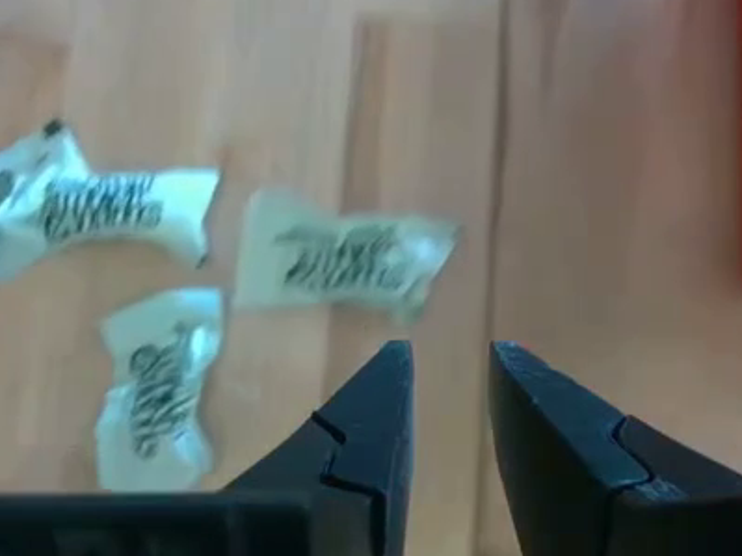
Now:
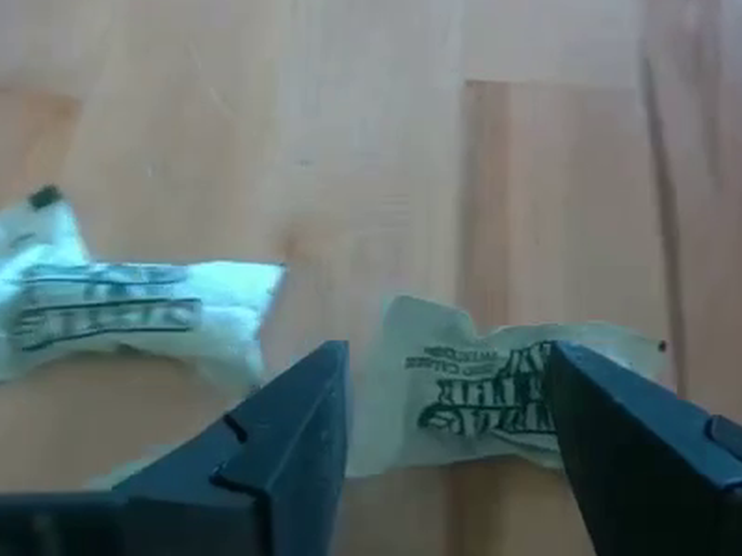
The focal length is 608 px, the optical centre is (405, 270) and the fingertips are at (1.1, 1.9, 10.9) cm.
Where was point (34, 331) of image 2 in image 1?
[57, 228]
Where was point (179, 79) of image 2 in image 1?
[138, 23]
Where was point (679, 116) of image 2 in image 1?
[524, 43]
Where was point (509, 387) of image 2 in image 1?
[348, 255]
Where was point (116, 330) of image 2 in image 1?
[109, 225]
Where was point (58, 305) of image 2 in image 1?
[70, 211]
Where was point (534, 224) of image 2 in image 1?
[400, 139]
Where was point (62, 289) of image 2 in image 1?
[71, 200]
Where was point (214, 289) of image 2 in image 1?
[173, 194]
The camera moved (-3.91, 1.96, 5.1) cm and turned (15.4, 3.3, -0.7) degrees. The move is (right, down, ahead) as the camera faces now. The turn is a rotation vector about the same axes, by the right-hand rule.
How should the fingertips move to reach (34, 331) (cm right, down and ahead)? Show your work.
In image 1: (57, 228)
Lens distortion: small
Corrected for the turn = (57, 228) rotated by (-15.4, -3.3, 0.7) degrees = (2, 390)
Shift in y = 390 − 331 = 59 px
Pixels from centre = 390 − 270 = 120 px
Depth = (focal length × move down − pixels from centre × move ahead) ÷ shift = (608 × 1.96 − 120 × 5.1) ÷ 59 = (1191.68 − 612) ÷ 59 = 579.68 ÷ 59 = 9.8 cm
Right of the camera = (x − centre x) × depth ÷ focal length = (34 − 405) × 9.8 ÷ 608 = -6.0 cm
Down from the camera = (y − centre y) × depth ÷ focal length = (331 − 270) × 9.8 ÷ 608 = 1.0 cm
Offset = (right, down, depth) − fingertips = (-6.0, 1.0, 9.8) − (1.1, 1.9, 10.9) = (-7.1, -0.9, -1.1) cm
Would the fingertips close on that exact spot? no
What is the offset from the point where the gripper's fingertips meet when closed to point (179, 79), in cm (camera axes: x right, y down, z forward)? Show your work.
In image 1: (138, 23)
Lens distortion: small
Corrected for the turn = (138, 23) rotated by (-15.4, -3.3, 0.7) degrees = (117, 191)
Shift in y = 191 − 79 = 112 px
Pixels from centre = 191 − 270 = -79 px
Depth = (focal length × move down − pixels from centre × move ahead) ÷ shift = (608 × 1.96 − (-79) × 5.1) ÷ 112 = (1191.68 − (-402.9)) ÷ 112 = 1594.58 ÷ 112 = 14.2 cm
Right of the camera = (x − centre x) × depth ÷ focal length = (179 − 405) × 14.2 ÷ 608 = -5.3 cm
Down from the camera = (y − centre y) × depth ÷ focal length = (79 − 270) × 14.2 ÷ 608 = -4.5 cm
Offset = (right, down, depth) − fingertips = (-5.3, -4.5, 14.2) − (1.1, 1.9, 10.9) = (-6.4, -6.4, 3.3) cm
Would the fingertips close on that exact spot? no
